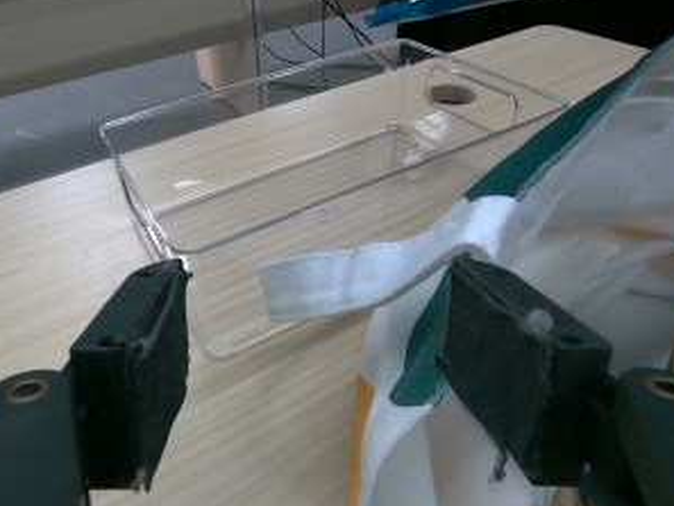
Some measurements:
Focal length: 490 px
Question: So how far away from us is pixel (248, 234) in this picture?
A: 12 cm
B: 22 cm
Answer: B

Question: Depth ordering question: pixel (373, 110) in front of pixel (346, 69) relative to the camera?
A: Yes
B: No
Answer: B

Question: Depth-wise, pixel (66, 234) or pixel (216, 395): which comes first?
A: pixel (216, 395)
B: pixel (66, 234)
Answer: A

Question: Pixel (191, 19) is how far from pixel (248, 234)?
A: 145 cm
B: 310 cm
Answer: A

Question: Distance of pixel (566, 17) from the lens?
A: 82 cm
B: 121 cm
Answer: B

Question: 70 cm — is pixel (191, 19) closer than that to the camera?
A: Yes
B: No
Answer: B

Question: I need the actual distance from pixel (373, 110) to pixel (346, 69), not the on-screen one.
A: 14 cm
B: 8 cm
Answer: B

